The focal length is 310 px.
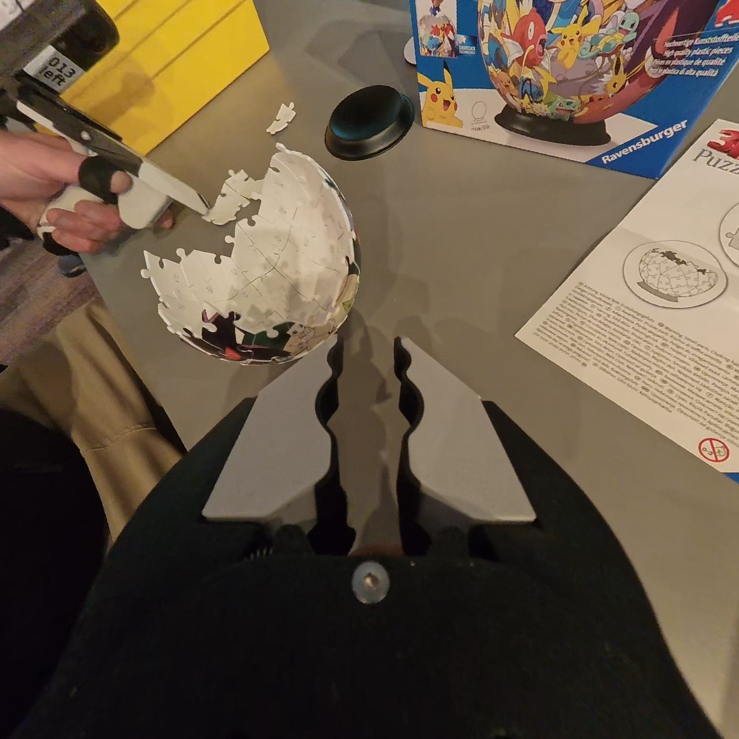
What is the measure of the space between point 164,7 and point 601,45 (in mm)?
420

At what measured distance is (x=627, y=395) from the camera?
176mm

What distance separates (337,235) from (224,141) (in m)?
0.311

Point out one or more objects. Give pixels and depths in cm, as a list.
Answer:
- black stand [367, 122]: 29.0 cm
- blue puzzle box [580, 68]: 18.7 cm
- instruction sheet [640, 320]: 18.6 cm
- yellow box [167, 59]: 35.2 cm
- half-built puzzle ball [272, 272]: 18.7 cm

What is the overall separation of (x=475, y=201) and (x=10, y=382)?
48.4 cm

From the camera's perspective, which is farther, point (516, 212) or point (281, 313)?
point (516, 212)

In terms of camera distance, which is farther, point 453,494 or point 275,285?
point 275,285

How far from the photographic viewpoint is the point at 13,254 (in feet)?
5.951

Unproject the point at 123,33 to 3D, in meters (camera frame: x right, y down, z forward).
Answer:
(-0.253, -0.345, 0.318)

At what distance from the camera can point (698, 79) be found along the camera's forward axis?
0.533 ft

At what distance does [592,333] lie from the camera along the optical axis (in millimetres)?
191

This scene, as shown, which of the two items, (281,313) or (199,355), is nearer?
(281,313)

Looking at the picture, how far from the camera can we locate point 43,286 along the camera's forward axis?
1.634 metres

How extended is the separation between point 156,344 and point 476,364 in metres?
0.281

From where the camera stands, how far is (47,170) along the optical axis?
0.826 feet

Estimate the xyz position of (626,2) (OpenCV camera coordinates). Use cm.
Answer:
(12.9, -18.4, 15.6)

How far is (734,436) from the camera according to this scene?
157 millimetres

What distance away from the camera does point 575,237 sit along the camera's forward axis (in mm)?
214
